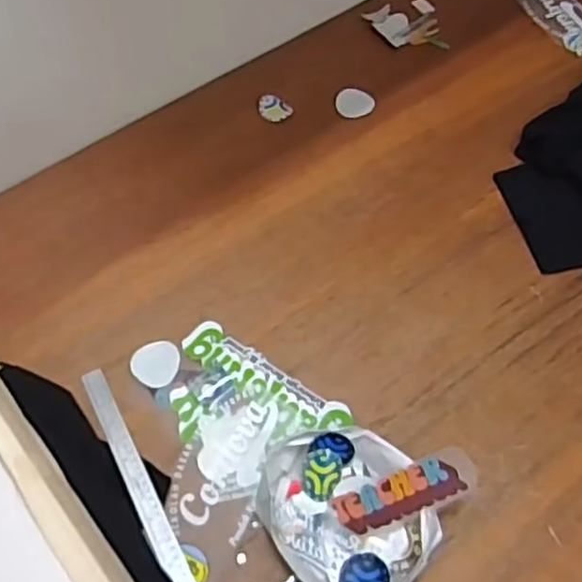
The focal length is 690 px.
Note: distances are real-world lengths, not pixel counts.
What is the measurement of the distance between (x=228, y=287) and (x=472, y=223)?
1.199 ft

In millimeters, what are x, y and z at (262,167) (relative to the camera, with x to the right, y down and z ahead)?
(-43, -190, 1046)

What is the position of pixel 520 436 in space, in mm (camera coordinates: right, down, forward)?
(280, 175, 849)

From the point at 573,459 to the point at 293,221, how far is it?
478 millimetres

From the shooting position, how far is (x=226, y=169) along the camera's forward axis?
3.432 feet

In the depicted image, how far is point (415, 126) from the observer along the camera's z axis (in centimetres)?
109.3

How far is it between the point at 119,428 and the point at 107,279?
220mm

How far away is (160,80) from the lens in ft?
3.664

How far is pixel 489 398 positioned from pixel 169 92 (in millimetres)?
697

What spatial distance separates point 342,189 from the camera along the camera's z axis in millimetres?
1029

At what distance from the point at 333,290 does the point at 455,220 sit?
21.7 centimetres

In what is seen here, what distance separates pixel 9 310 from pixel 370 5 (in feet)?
2.678

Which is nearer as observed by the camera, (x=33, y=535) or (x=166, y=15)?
(x=33, y=535)

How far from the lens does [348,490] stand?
0.795 meters

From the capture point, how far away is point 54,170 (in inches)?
42.43

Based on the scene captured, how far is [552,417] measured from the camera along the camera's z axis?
863 mm

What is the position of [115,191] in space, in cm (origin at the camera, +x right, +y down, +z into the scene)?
(-26.3, -15.1, 103.7)

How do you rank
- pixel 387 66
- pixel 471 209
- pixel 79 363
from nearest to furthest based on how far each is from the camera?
pixel 79 363 → pixel 471 209 → pixel 387 66

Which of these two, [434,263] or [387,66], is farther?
[387,66]

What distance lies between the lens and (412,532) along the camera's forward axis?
0.757m

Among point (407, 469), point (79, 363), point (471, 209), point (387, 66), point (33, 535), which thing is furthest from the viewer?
point (387, 66)

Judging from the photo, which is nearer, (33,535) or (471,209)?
(33,535)

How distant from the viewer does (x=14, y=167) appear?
3.445 feet
